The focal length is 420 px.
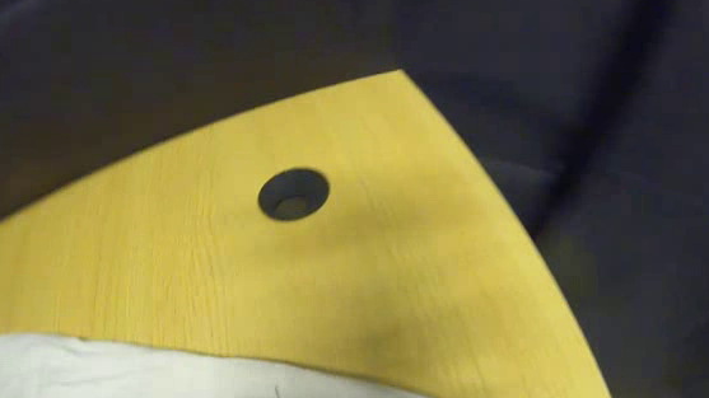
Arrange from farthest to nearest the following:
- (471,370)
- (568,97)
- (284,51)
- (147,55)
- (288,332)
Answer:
(568,97)
(284,51)
(147,55)
(288,332)
(471,370)

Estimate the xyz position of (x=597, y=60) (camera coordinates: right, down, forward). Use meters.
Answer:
(0.239, -0.168, 0.331)

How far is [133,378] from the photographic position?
0.700 ft

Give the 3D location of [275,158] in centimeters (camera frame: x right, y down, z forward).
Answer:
(-6.5, -4.0, 33.6)

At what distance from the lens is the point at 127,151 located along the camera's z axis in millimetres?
355

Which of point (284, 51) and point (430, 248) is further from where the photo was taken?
point (284, 51)

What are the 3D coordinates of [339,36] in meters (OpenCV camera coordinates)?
(-0.010, -0.161, 0.328)

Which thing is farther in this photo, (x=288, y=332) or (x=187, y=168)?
(x=187, y=168)

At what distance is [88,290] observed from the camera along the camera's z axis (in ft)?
0.891

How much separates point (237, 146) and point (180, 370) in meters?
0.223

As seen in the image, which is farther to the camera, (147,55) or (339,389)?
(147,55)

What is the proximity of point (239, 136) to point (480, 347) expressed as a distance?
0.932 feet

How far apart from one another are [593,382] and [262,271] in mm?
219

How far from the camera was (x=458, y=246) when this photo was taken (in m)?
0.251

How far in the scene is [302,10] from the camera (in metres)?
0.289

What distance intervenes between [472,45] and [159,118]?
0.988ft

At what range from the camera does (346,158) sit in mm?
324

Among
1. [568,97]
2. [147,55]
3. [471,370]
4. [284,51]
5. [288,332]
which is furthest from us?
[568,97]

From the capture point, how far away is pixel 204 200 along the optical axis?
1.038ft

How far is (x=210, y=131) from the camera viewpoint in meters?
0.375

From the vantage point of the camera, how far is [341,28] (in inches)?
12.58

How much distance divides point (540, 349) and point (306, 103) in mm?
309

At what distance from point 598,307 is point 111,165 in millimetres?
669
